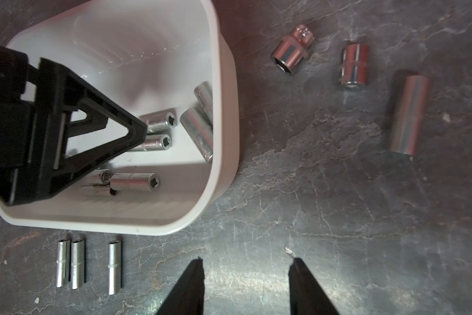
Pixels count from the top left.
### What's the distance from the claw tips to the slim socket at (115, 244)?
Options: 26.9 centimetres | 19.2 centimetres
19.2 centimetres

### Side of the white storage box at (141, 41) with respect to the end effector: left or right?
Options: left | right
left

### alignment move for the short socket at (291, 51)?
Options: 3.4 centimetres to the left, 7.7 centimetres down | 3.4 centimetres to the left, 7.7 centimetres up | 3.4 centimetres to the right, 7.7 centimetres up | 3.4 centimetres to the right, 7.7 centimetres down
3.4 centimetres to the right, 7.7 centimetres up

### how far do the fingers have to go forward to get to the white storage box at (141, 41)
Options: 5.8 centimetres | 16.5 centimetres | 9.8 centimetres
16.5 centimetres

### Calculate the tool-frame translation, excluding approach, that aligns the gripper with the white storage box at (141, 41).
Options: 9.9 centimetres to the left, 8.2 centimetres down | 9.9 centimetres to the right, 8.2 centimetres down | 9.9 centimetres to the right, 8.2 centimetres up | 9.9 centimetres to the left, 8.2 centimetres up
9.9 centimetres to the left, 8.2 centimetres up

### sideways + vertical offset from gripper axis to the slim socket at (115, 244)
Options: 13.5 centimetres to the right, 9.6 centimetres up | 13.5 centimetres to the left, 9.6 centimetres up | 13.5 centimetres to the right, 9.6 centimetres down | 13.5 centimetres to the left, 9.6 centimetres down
13.5 centimetres to the left, 9.6 centimetres down

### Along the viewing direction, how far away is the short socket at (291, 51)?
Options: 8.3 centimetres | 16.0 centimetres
16.0 centimetres

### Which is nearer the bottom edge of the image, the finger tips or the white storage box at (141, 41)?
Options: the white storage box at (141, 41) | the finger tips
the finger tips

